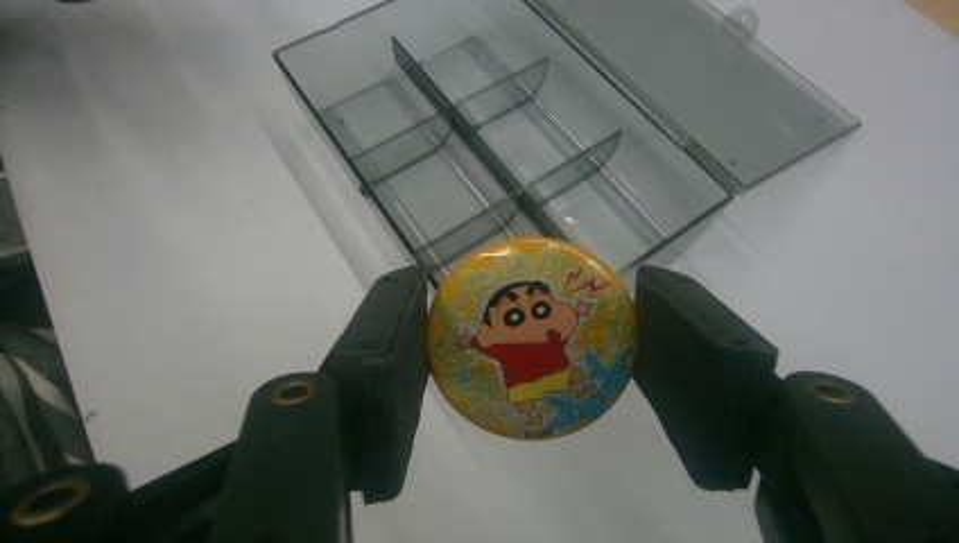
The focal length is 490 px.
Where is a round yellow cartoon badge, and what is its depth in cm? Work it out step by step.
Location: (530, 324)
Opposite edges: (428, 338), (636, 338)
Span in the image = 636 - 428 = 208 px
Real span: about 3.6 cm
Distance from the camera = focal length * real span / span in the image = 490 * 3.6 / 208 = 8.5 cm
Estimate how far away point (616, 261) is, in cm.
23.4
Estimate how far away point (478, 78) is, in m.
0.283
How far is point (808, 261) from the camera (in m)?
0.236
